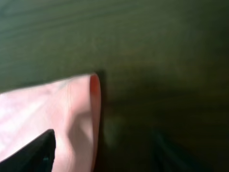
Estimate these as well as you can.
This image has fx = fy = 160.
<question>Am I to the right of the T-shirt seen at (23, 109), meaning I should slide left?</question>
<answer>Yes</answer>
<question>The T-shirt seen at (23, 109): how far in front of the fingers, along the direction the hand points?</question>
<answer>4.1 centimetres</answer>
